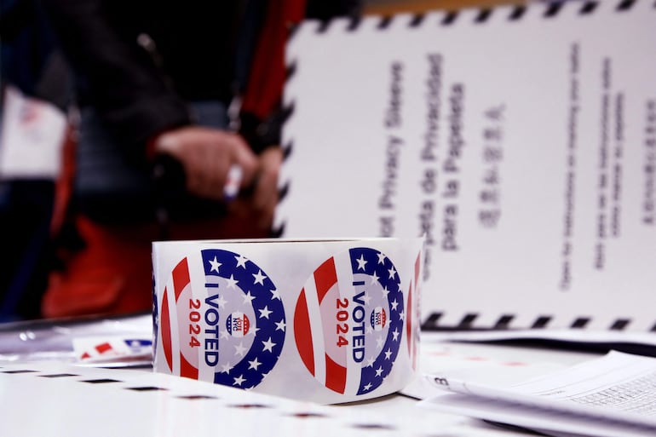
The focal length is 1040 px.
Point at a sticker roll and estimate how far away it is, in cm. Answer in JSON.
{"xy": [290, 314], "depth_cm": 37.9}
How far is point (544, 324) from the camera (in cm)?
55.9
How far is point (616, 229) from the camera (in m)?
0.572
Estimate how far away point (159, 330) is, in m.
0.397
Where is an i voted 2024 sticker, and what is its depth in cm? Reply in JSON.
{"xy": [350, 320], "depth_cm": 38.3}
